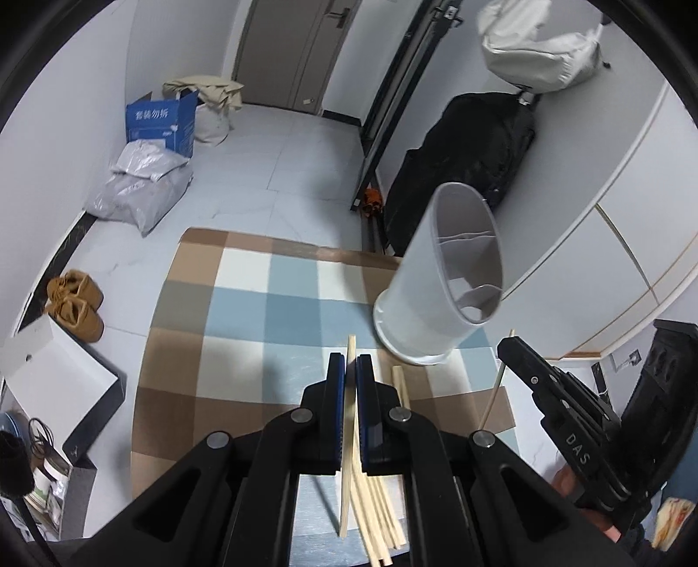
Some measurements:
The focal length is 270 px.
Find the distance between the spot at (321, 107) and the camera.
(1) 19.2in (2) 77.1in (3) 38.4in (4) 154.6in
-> 2
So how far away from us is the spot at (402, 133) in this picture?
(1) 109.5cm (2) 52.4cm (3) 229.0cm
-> 1
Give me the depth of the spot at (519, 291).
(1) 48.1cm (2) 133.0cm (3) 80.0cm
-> 1
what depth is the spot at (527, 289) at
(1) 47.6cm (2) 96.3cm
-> 1
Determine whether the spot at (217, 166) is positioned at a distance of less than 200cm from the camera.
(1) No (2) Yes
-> 2
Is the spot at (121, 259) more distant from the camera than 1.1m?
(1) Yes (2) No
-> 2
